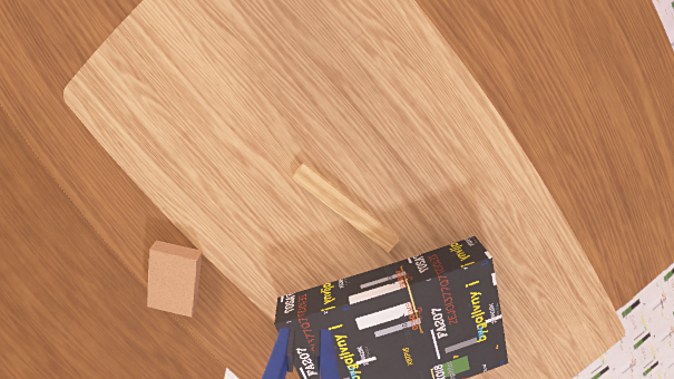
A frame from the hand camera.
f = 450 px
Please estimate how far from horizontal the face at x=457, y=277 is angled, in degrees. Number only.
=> 1
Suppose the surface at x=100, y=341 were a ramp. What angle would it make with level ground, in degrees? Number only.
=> 90
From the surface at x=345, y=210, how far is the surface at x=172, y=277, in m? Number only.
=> 0.168
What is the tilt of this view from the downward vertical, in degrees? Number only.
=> 18
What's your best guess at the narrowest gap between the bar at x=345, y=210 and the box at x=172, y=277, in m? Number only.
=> 0.110
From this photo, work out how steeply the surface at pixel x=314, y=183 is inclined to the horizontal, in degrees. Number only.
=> 1
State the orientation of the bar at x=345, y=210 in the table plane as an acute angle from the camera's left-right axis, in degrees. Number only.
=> 40
